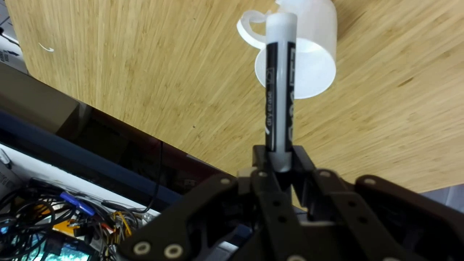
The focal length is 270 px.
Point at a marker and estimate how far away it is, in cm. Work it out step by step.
Pixel: (281, 91)
Endpoints: (266, 92), (293, 92)
Size in the image = 293 - 266 = 27 px
True size ≈ 1.5 cm
Distance from the camera = focal length × true size / size in the image = 270 × 1.5 / 27 = 15.0 cm
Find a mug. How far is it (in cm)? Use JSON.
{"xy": [317, 70], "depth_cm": 24.6}
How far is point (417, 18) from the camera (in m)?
0.256
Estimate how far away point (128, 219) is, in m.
0.738
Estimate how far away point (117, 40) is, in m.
0.391
